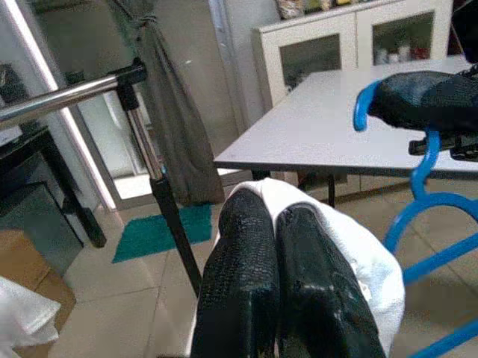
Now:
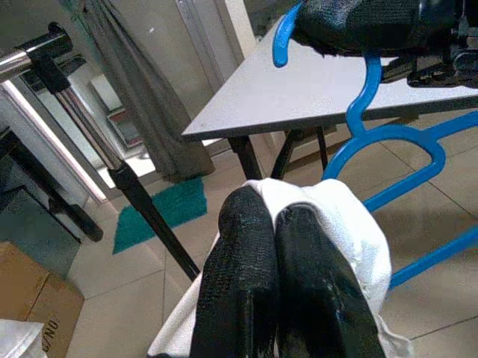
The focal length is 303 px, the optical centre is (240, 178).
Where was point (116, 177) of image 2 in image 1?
[155, 187]
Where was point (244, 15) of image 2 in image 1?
[279, 66]
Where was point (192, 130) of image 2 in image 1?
[223, 158]
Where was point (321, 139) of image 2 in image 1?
[331, 187]
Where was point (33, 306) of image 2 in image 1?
hidden
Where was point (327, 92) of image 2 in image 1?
[346, 147]
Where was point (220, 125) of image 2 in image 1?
[249, 159]
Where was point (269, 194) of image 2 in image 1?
on the gripper
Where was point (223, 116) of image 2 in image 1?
[252, 152]
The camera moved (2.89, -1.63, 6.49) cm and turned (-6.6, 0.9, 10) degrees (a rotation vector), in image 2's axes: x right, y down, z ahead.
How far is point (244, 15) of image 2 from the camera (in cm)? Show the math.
Match in image 1: (279, 66)
Lens distortion: small
Corrected for the turn = (279, 66) rotated by (6.6, -0.9, -10) degrees = (252, 20)
Disparity in x = 252 - 244 = 8 px, too small to triangulate
Depth ~ 107.7 cm
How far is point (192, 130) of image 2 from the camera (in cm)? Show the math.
Match in image 1: (223, 158)
Lens distortion: small
Corrected for the turn = (223, 158) rotated by (6.6, -0.9, -10) degrees = (212, 126)
Disparity in x = 212 - 192 = 20 px
Pixels from centre = 212 - 240 = -28 px
Depth = (focal length * move right - pixels from centre * move ahead) / disparity = (303 * 2.89 - (-28) * 6.49) / 20 = (875.67 - (-181.72)) / 20 = 1057.39 / 20 = 52.9 cm
